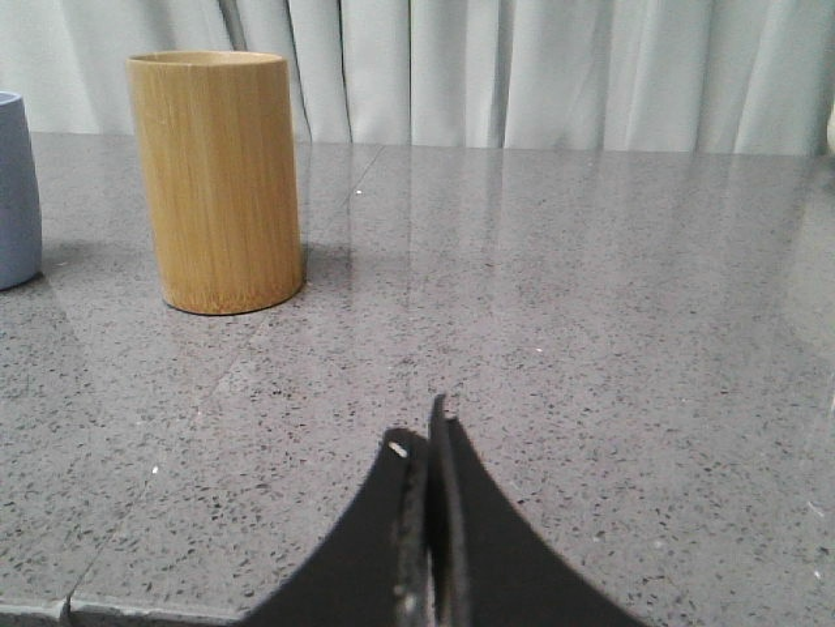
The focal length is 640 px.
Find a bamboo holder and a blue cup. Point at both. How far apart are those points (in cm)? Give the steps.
Bamboo holder: pixel (210, 110), depth ≈ 30.9 cm
Blue cup: pixel (21, 244), depth ≈ 37.9 cm
Gap across the image ≈ 14.5 cm
Depth gap = 37.9 - 30.9 = 7.0 cm
Total distance = √(gap across the image² + depth gap²) = √(14.5² + 7.0²) = 16.1 cm
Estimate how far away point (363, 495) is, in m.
0.09
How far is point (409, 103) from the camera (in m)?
0.74
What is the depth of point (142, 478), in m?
0.24
